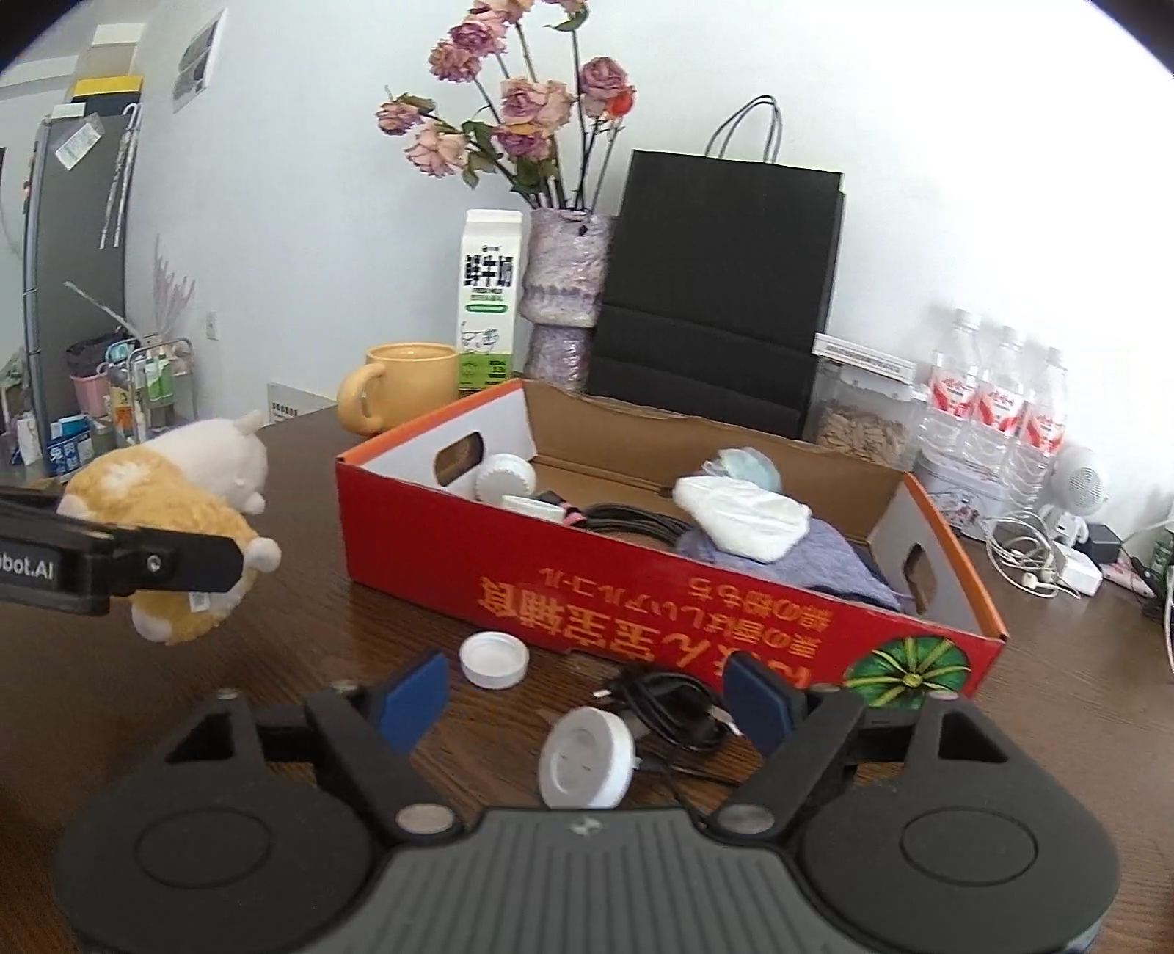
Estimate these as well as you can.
Prompt: Leaving out the nearer of the round white lid and the round white plug adapter to the camera, is the round white plug adapter the one left?
Response: No

Prompt: Rebuilding this photo as paper cutout layers, should the round white lid be placed in front of the small white bottle cap located at (492, 660)?
Response: No

